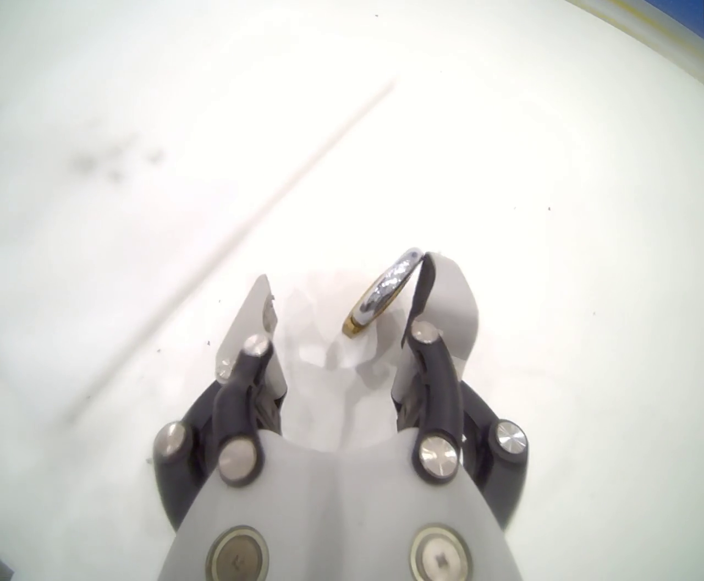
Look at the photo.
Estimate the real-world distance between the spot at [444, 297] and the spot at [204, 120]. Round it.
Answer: Around 19 cm, point to point.
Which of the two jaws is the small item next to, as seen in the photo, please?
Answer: The small item is next to the jaw on the right.
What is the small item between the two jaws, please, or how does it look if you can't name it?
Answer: I can't say for certain what it is, but it looks like a shiny silver, curved object with a gold-coloured part.
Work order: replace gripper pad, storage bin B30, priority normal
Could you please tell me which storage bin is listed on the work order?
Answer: Bin B30
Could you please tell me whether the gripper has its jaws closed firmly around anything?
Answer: No, its jaws are open.
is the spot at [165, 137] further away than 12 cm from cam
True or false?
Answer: true
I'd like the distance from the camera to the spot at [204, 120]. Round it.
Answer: Roughly 17 cm.
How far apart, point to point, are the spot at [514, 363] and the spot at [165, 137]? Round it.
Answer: Roughly 26 cm.
